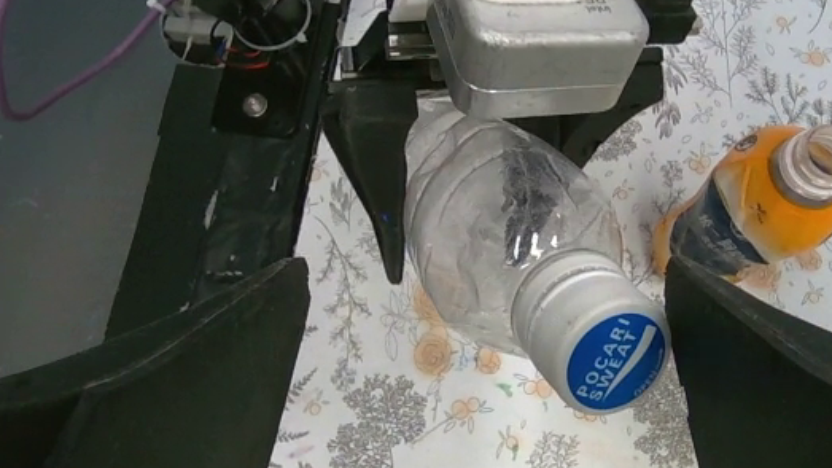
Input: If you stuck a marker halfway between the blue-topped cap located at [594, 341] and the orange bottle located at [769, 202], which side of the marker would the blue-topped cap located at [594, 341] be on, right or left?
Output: Left
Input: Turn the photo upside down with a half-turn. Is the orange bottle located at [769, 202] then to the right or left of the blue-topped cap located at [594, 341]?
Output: Left
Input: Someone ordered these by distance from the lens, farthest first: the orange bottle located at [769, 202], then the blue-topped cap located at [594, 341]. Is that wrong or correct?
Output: Correct
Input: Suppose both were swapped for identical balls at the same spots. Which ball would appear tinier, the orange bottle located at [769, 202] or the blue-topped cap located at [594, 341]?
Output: The orange bottle
